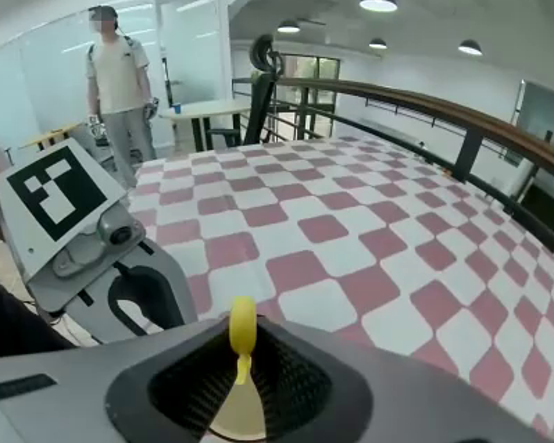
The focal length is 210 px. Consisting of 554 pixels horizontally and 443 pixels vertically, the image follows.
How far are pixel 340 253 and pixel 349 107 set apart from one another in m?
6.586

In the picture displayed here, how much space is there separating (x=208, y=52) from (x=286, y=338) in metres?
3.540

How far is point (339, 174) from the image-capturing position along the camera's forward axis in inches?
22.55

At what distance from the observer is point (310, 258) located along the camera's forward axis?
1.082 feet

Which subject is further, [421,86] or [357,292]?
[421,86]

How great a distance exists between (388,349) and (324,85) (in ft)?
4.756

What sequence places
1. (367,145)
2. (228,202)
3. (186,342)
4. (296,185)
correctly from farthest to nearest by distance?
(367,145) → (296,185) → (228,202) → (186,342)

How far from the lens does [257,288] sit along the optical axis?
0.282 meters

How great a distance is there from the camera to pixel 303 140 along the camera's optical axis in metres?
0.795

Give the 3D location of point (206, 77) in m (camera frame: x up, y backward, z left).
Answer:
(2.186, -2.613, 1.020)

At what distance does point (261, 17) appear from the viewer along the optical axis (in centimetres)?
333.6

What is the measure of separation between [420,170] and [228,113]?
1315 mm

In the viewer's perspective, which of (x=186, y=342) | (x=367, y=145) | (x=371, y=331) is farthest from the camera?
(x=367, y=145)

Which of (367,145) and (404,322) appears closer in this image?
(404,322)

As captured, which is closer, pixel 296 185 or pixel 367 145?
pixel 296 185

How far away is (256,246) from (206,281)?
10.0 cm

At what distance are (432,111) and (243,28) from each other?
4758mm

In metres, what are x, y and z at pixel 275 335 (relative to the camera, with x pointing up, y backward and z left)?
(-0.052, -0.089, 0.000)

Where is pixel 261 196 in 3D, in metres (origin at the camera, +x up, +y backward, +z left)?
(0.056, -0.461, 0.034)

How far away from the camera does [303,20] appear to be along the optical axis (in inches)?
143.91

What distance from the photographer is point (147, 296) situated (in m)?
0.159

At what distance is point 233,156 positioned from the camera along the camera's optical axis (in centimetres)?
64.3

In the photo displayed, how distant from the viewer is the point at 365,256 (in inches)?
13.37
